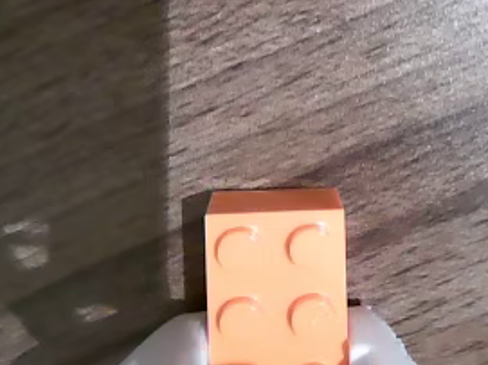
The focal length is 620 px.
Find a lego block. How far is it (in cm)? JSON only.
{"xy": [276, 243], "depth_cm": 8.4}
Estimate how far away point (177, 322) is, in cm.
8.7
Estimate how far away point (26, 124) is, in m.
0.095
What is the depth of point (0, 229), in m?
0.097
